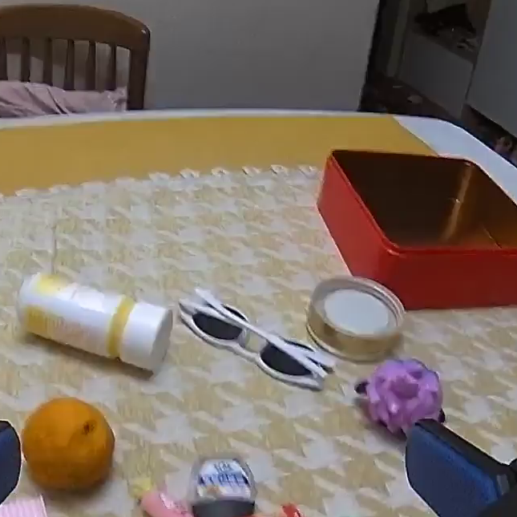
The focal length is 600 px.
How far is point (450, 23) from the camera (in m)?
2.98
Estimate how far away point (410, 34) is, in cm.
311.2
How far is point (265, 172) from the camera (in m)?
0.68
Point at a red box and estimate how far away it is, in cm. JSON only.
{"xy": [430, 228], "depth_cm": 63.6}
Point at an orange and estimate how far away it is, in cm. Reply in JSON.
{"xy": [66, 442], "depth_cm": 31.4}
